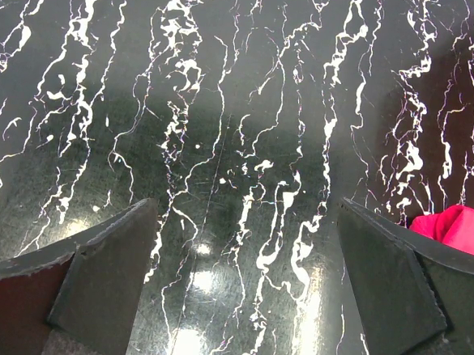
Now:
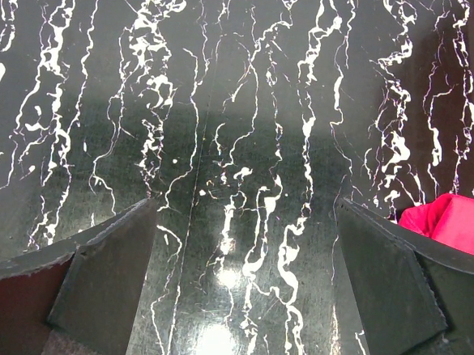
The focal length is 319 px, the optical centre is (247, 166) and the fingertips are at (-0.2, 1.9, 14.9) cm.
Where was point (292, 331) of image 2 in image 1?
[300, 328]
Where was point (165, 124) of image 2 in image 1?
[191, 108]
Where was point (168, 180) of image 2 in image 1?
[189, 165]
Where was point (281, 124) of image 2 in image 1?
[304, 122]
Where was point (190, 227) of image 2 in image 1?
[207, 214]
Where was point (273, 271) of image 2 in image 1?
[286, 266]
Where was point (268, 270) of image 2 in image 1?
[281, 264]
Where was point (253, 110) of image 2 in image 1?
[278, 105]
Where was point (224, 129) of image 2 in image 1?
[249, 120]
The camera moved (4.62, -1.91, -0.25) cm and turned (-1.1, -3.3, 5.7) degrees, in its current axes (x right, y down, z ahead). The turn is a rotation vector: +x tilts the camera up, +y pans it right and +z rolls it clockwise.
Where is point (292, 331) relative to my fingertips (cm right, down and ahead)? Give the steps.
In image 1: (300, 328)
Lens distortion: small
With the camera's turn undone = (300, 328) rotated by (1.1, 3.3, -5.7) degrees = (334, 315)
Shift in x = 334 − 292 = 42 px
Pixels from centre = 334 − 247 = 87 px
Depth = (focal length × move right − pixels from centre × move ahead) ÷ shift = (319 × 4.62 − 87 × (-0.25)) ÷ 42 = (1473.78 − (-21.75)) ÷ 42 = 1495.53 ÷ 42 = 35.6 cm
Right of the camera ≈ 5.0 cm
Down from the camera ≈ 18.8 cm
Offset = (right, down, depth) − fingertips = (5.0, 18.8, 35.6) − (-0.2, 1.9, 14.9) = (5.2, 16.9, 20.7) cm
Between the fingers? no
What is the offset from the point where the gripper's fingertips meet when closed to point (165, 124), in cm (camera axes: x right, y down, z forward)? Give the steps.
In image 1: (191, 108)
Lens distortion: small
With the camera's turn undone = (191, 108) rotated by (1.1, 3.3, -5.7) degrees = (204, 107)
Shift in x = 204 − 165 = 39 px
Pixels from centre = 204 − 247 = -43 px
Depth = (focal length × move right − pixels from centre × move ahead) ÷ shift = (319 × 4.62 − (-43) × (-0.25)) ÷ 39 = (1473.78 − 10.75) ÷ 39 = 1463.03 ÷ 39 = 37.5 cm
Right of the camera = (x − centre x) × depth ÷ focal length = (165 − 247) × 37.5 ÷ 319 = -9.6 cm
Down from the camera = (y − centre y) × depth ÷ focal length = (124 − 166) × 37.5 ÷ 319 = -4.9 cm
Offset = (right, down, depth) − fingertips = (-9.6, -4.9, 37.5) − (-0.2, 1.9, 14.9) = (-9.4, -6.8, 22.6) cm
Between the fingers? no
